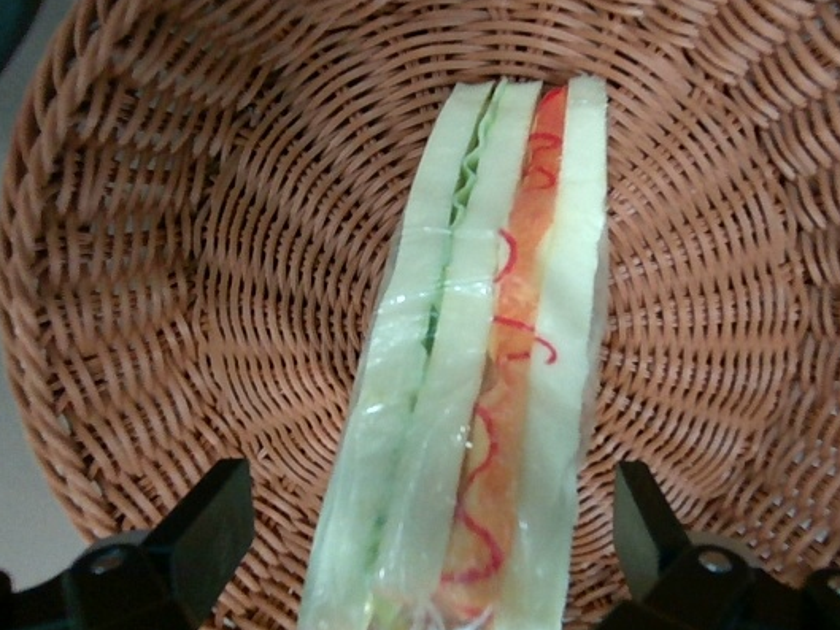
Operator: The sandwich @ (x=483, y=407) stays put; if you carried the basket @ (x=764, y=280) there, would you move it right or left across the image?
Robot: Left.
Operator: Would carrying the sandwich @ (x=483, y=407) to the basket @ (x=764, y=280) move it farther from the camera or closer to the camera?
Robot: Farther.
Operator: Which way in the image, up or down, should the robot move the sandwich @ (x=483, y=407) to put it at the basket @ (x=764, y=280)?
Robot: Up.
